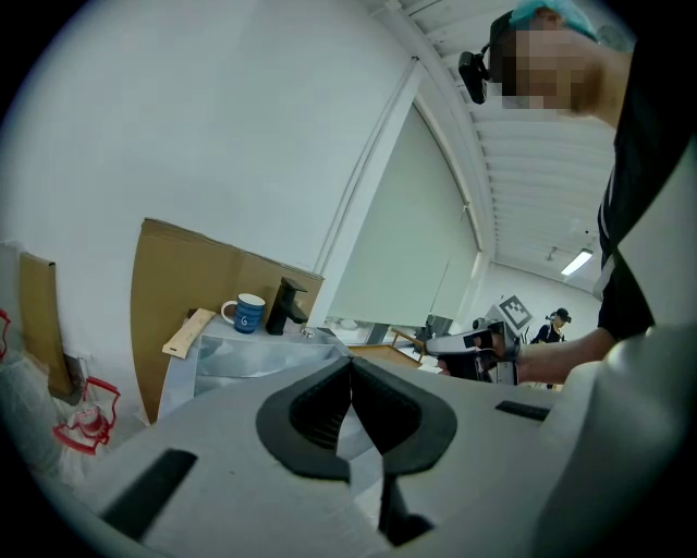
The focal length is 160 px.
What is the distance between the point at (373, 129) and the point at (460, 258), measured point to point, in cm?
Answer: They're about 247.3 cm apart.
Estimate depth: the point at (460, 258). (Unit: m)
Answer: The depth is 2.375 m.
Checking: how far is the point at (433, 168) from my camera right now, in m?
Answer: Roughly 1.321 m from the viewpoint.
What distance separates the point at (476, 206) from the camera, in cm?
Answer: I'd estimate 208.6 cm.
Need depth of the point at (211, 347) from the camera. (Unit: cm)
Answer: It's about 31.0 cm away.
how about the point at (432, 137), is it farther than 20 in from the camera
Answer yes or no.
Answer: Yes.
